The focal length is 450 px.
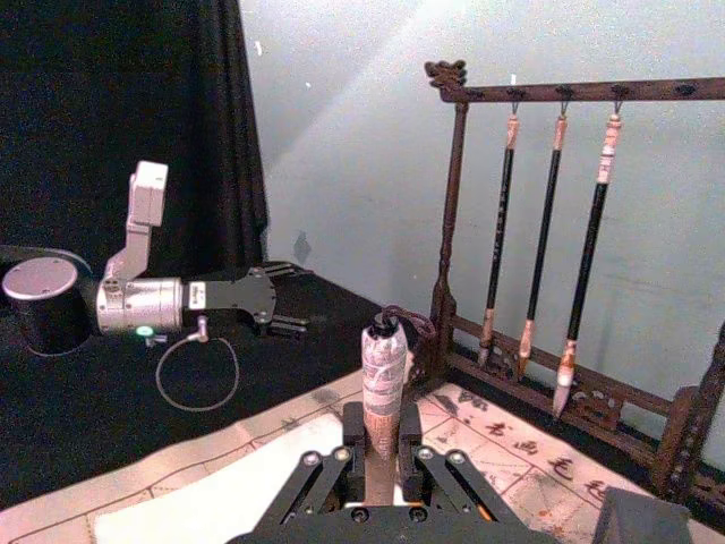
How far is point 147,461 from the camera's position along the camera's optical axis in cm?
43.3

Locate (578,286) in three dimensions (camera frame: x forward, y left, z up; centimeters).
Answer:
(37.1, -18.3, -1.1)

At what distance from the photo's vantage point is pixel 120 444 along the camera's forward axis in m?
0.46

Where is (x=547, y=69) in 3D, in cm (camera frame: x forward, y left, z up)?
(48.3, -20.5, 22.1)

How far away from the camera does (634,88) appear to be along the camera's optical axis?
0.32 meters

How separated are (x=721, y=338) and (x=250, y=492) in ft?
1.28

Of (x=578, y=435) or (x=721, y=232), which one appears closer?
(x=721, y=232)

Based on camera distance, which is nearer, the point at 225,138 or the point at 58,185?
the point at 58,185

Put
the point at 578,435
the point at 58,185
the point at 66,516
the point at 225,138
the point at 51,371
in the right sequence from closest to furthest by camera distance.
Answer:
the point at 66,516, the point at 578,435, the point at 51,371, the point at 58,185, the point at 225,138

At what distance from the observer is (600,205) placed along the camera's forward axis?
1.138ft

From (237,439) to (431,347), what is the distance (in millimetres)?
233

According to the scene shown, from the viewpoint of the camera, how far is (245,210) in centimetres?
104.4

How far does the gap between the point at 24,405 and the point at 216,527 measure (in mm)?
322

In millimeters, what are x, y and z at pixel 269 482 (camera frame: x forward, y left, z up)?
(402, 82, -190)

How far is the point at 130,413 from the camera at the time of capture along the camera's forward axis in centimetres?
50.7

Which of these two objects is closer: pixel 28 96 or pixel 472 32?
pixel 472 32

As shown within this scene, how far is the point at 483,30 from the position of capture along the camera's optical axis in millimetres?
532

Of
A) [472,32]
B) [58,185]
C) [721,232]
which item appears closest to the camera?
[721,232]

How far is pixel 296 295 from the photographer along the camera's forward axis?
84.5cm

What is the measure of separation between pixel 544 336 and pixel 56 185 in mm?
912

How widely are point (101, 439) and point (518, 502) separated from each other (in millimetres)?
416

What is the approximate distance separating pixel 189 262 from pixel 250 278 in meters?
0.61

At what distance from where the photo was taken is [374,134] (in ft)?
2.37
